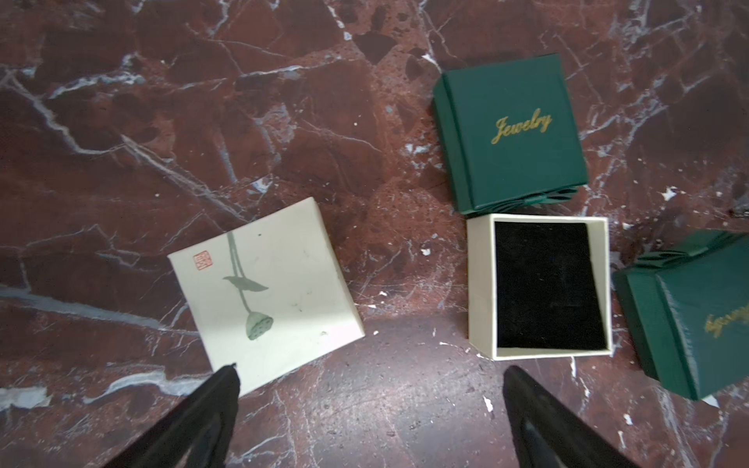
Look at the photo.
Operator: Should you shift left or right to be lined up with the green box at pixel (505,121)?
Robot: For the green box at pixel (505,121), it's right.
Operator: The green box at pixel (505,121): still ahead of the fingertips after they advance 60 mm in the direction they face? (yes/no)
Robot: yes
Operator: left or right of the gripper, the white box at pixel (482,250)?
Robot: The white box at pixel (482,250)? right.
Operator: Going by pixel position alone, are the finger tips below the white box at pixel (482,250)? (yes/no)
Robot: Yes.
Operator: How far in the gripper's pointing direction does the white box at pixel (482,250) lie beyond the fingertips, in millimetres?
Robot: Around 88 mm to go.
